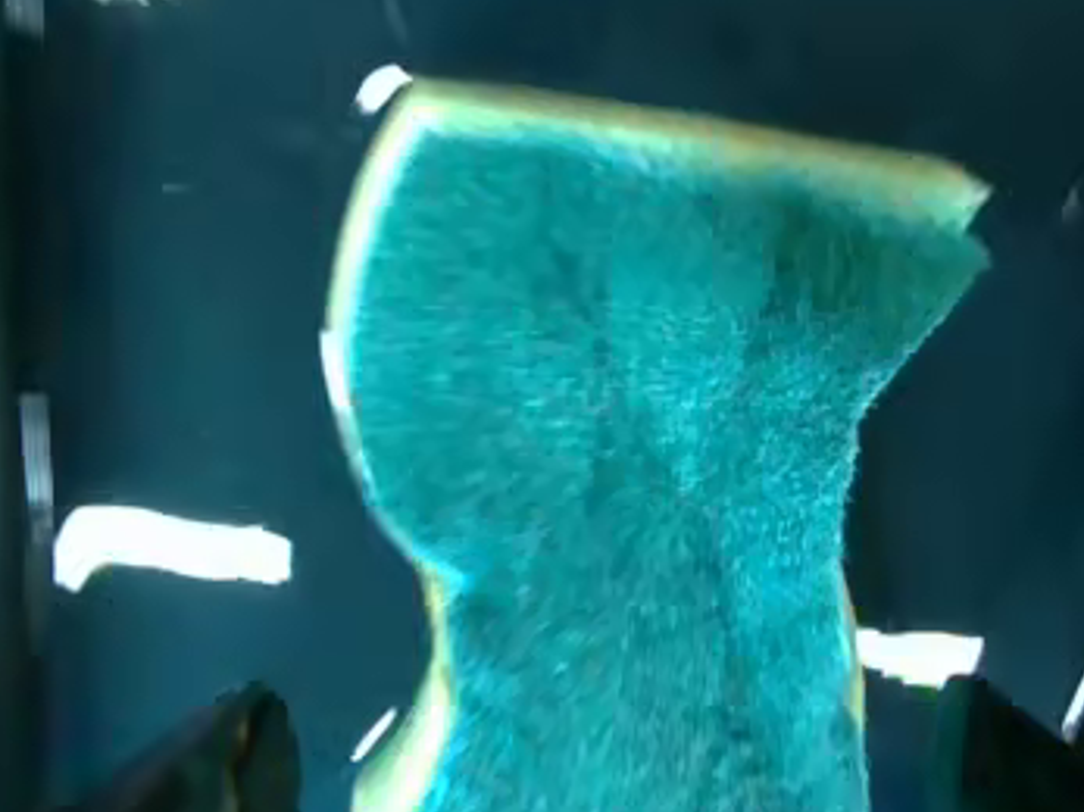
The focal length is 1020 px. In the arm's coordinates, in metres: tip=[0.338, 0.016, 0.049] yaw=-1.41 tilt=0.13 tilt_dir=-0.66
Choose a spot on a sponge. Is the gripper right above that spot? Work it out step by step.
Sponge: pixel (629, 495)
Where the gripper would land: (585, 574)
Gap right in the picture: about 0.006 m
Gap up in the picture: about 0.010 m
Picture right, in the arm's axes = (cos(yaw), sin(yaw)) = (cos(-1.41), sin(-1.41)) = (0.160, -0.987)
Picture up, in the arm's axes = (-sin(yaw), cos(yaw)) = (0.987, 0.160)
Move = gap right * picture right + gap up * picture up = 0.006 * (0.160, -0.987) + 0.010 * (0.987, 0.160) = (0.011, -0.004) m
New position = tip + move = (0.338, 0.016) + (0.011, -0.004) = (0.349, 0.012) m
Length of the move = sqrt(0.011^2 + (-0.004)^2) = 0.012 m
Lined up (within 0.02 m)? 0.012 < 0.02, so yes
